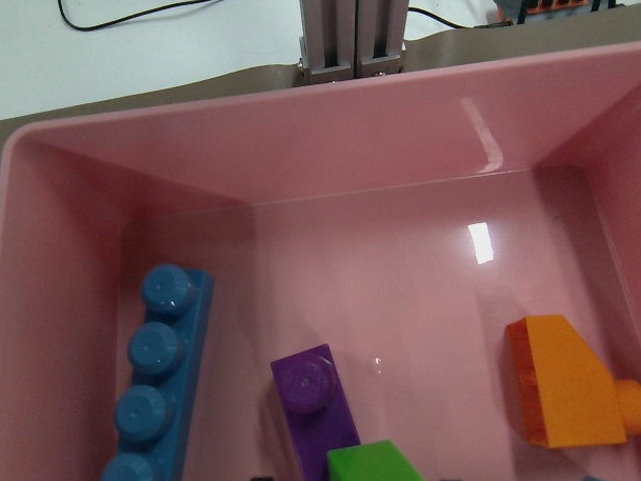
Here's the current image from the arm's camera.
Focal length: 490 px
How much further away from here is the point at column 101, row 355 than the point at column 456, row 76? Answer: Approx. 5.1 centimetres.
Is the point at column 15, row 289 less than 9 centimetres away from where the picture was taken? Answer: No.
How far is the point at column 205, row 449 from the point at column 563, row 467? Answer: Approx. 19.4 centimetres.
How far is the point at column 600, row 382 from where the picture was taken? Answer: Approx. 24.3 centimetres.
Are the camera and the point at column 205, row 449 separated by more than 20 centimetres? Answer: Yes.
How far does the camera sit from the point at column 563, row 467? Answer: Approx. 26.0 centimetres.
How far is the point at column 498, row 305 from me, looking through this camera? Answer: Approx. 28.8 centimetres.
